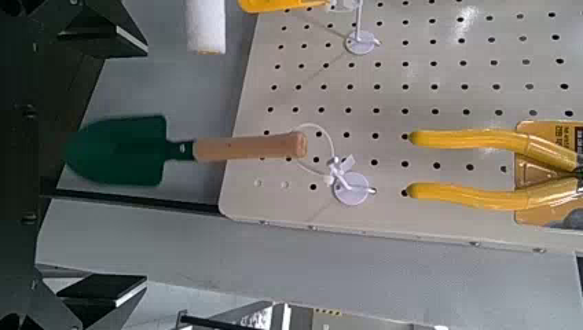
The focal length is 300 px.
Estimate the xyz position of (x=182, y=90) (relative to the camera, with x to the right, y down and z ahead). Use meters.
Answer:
(-0.152, -0.106, 0.408)

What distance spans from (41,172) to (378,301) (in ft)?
1.450

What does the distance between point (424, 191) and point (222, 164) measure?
239 millimetres

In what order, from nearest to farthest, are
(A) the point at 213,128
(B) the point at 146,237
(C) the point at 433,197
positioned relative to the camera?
1. (C) the point at 433,197
2. (B) the point at 146,237
3. (A) the point at 213,128

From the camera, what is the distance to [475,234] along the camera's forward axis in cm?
25.6

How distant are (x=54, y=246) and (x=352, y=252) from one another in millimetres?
364

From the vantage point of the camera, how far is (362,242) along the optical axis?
0.298 m

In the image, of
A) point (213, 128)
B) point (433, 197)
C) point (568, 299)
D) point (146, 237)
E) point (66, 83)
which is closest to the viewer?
point (433, 197)

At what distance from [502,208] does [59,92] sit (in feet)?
1.699

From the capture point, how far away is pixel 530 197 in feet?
0.596

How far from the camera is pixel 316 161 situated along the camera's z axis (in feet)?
1.004

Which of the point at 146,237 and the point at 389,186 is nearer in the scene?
the point at 389,186

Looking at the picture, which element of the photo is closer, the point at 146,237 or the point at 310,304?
the point at 310,304

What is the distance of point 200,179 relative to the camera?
0.359m

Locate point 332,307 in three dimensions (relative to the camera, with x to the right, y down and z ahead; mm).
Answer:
(38, 136, 287)

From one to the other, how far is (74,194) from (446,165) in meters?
0.420

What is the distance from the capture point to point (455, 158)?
280 mm

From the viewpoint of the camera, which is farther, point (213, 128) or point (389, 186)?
point (213, 128)

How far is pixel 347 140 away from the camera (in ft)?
1.004

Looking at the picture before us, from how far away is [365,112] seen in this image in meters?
0.313

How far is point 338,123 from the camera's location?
31.5 centimetres

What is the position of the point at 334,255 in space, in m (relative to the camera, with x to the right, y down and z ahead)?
(0.042, 0.089, 0.300)

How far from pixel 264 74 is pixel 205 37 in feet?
0.254
